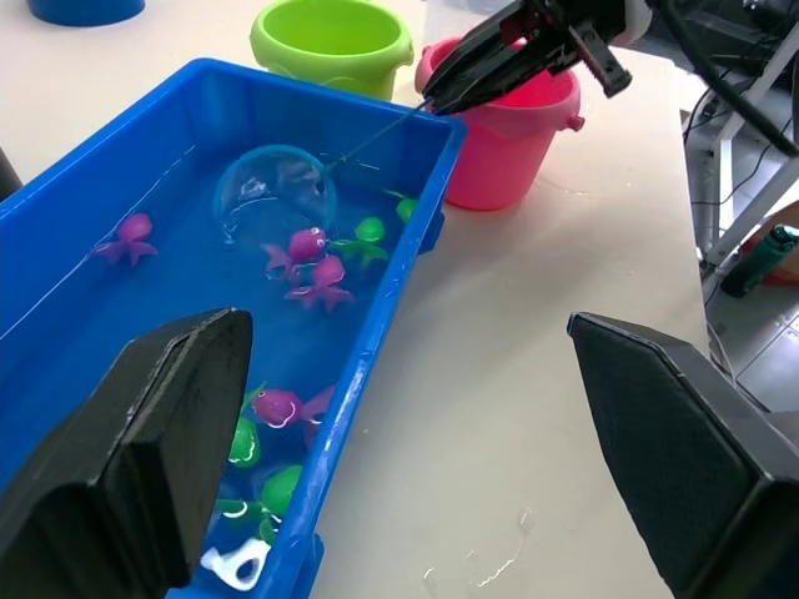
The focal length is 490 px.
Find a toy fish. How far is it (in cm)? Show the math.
Position in the image: (134, 230)
Edges: (117, 231), (136, 265)
Size in pixels = √((136 − 117)² + (265 − 231)²) = 39 px
True size ≈ 2.3 cm
Distance from the camera = focal length × true size / size in pixels = 490 × 2.3 / 39 = 28.9 cm
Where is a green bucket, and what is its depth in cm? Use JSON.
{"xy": [342, 44], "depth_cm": 40.7}
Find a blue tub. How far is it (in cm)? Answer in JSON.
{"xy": [73, 305], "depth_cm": 27.0}
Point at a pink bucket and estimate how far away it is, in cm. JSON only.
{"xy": [514, 127], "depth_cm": 31.0}
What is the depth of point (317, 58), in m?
0.329
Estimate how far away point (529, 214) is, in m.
0.401
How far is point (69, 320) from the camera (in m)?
0.268
